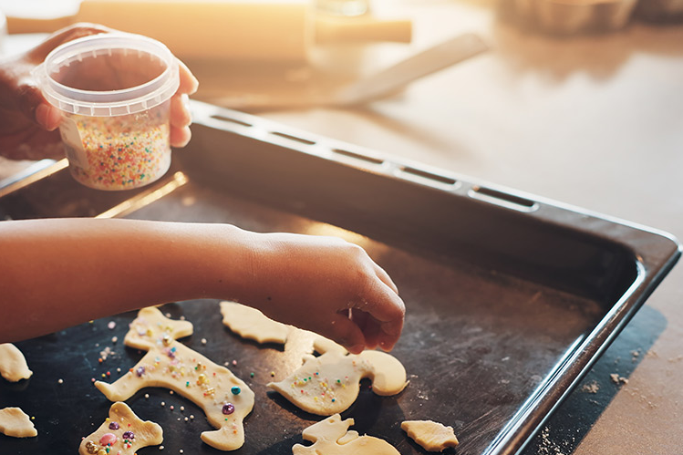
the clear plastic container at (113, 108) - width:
3.1 inches
